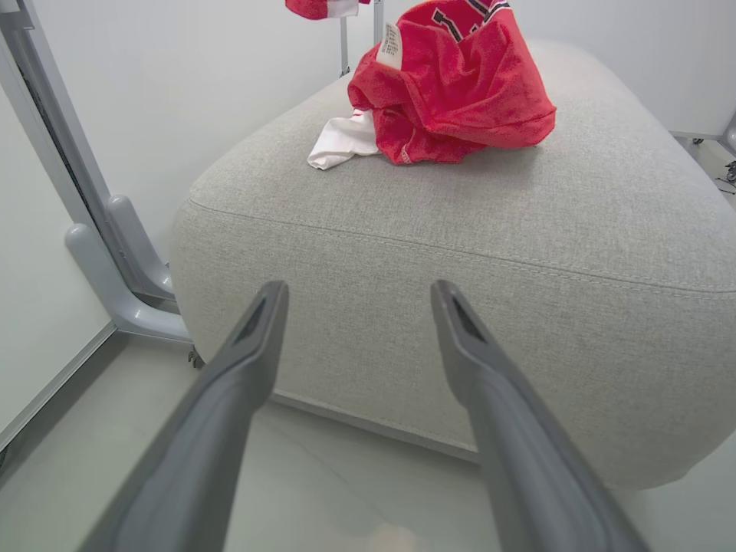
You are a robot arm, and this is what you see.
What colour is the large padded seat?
Light grey
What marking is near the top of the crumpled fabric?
Black lettering with white edging
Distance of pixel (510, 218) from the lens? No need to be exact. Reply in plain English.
Somewhere near 0.29 m.
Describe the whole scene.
A crumpled red garment and a small piece of white cloth lie on a large, rounded upholstered seat. Two grey gripper fingers reach in from the bottom of the view. Around the seat are white panels, metal frame legs and a smooth, pale floor.
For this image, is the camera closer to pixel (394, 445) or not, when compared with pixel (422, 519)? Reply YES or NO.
NO
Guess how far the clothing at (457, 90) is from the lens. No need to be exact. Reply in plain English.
Somewhere near 0.29 m.
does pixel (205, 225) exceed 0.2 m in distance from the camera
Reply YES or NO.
YES
